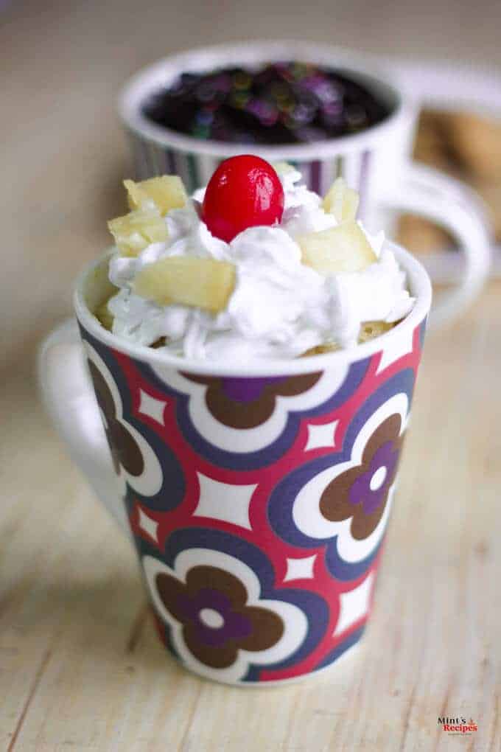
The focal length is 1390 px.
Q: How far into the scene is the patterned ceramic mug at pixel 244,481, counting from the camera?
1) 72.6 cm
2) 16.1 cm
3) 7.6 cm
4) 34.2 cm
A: 4
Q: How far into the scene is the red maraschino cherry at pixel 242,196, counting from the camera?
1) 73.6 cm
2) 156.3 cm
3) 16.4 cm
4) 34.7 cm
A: 4
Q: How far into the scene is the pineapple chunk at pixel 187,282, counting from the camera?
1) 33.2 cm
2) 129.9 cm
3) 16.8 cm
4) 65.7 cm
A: 1
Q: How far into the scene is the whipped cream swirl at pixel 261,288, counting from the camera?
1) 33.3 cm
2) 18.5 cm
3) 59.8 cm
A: 1
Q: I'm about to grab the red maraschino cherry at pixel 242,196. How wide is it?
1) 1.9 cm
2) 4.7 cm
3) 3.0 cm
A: 1
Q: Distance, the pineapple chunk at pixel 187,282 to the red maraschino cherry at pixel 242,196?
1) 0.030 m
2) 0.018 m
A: 1
